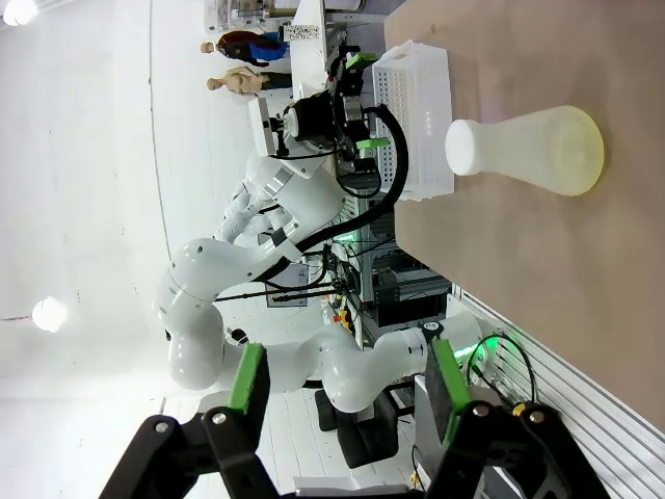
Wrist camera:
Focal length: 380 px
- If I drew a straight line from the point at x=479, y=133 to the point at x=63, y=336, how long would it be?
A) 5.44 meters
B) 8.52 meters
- A) 5.44 meters
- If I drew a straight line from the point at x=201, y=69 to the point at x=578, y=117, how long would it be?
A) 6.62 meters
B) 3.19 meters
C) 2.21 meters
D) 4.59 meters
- D) 4.59 meters
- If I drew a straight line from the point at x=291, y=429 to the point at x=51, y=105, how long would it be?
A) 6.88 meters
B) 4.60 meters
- B) 4.60 meters
